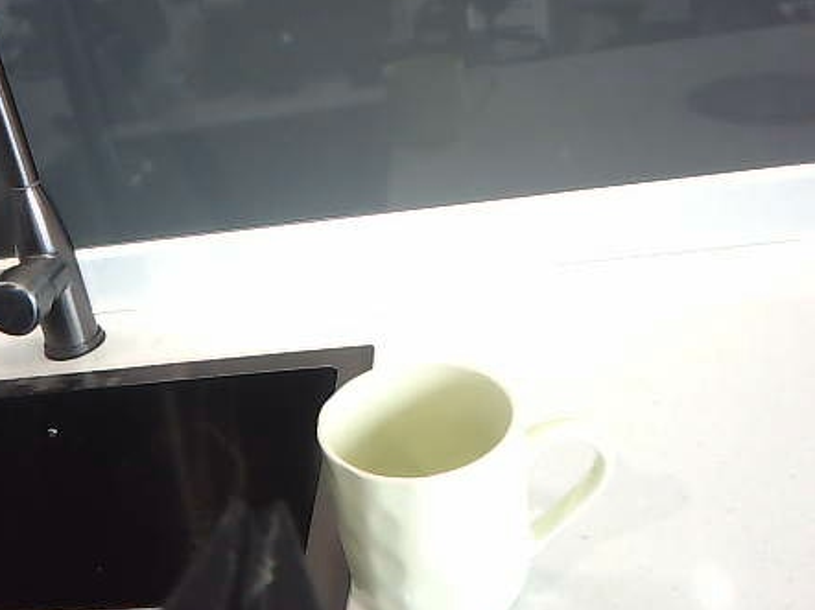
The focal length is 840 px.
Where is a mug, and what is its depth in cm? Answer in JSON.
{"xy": [439, 520], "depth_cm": 34.1}
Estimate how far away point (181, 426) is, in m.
0.589
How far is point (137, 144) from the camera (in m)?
0.699
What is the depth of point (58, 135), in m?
0.702
